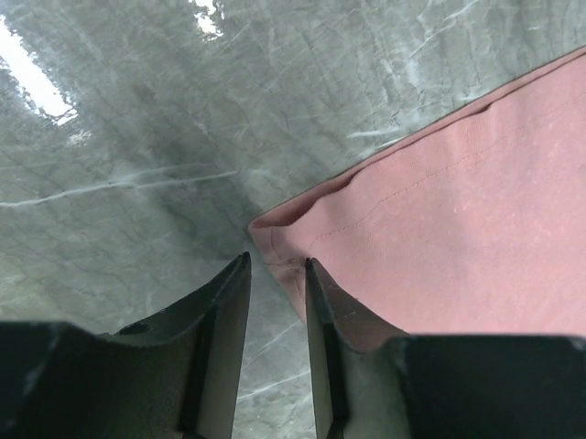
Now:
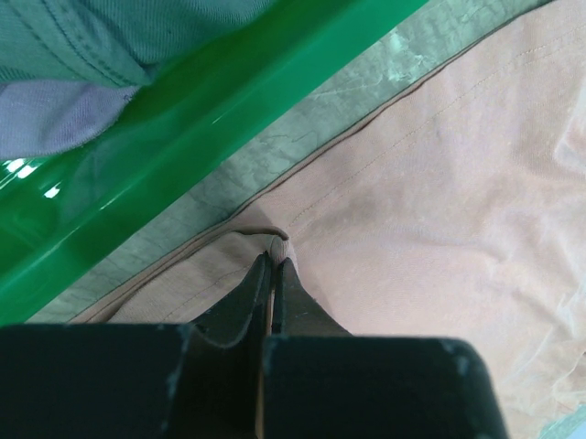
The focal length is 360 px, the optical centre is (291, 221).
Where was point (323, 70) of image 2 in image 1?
moved
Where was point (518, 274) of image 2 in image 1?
out of view
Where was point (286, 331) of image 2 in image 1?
on the gripper
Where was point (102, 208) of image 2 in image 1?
moved
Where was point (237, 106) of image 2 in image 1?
moved
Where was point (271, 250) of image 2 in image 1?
moved
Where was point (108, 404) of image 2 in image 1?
on the gripper
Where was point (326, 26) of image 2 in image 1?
out of view
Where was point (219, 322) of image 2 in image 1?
on the gripper
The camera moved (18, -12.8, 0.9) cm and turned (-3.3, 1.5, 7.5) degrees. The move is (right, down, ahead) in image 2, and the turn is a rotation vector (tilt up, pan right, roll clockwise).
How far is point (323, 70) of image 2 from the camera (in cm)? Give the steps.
Same point in image 1: it moved, so can't triangulate
Estimated depth ≈ 8.6 cm
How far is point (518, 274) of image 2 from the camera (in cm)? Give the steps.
Same point in image 1: out of view, so can't triangulate
Estimated depth ≈ 29.7 cm
